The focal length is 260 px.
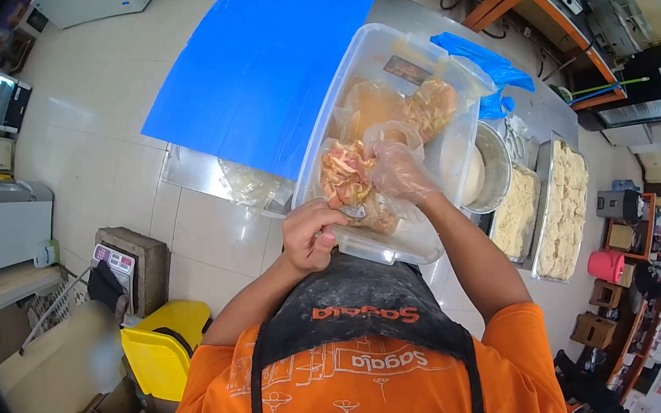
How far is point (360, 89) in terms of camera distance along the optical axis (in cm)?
57.0

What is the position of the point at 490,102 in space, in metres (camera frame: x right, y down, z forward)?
(0.490, -0.329, 0.646)

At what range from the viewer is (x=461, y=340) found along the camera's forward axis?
22.2 cm

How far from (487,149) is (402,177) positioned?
0.41 m

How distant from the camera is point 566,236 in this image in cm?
61.9

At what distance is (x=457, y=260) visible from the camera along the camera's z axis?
0.35 m

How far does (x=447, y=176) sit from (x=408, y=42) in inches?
11.00

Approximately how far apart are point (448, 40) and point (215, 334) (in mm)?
939

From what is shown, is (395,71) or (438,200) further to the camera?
(395,71)

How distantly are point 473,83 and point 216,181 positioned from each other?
1.997 feet

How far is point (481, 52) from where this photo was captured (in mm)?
594

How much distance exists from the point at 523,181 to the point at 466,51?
45.5 cm

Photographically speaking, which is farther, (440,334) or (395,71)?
(395,71)

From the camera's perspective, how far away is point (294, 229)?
1.019 feet

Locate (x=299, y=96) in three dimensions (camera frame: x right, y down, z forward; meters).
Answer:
(-0.072, -0.239, 0.527)

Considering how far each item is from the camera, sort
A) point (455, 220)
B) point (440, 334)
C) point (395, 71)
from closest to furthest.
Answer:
1. point (440, 334)
2. point (455, 220)
3. point (395, 71)

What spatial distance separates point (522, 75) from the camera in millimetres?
527

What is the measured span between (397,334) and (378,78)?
0.56 meters

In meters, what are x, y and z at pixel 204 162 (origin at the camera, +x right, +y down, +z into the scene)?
(-0.311, -0.107, 0.578)

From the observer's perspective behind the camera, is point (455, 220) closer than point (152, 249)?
Yes

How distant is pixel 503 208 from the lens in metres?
0.65

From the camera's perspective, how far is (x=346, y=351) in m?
0.23

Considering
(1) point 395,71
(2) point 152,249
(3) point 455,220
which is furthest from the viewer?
(2) point 152,249
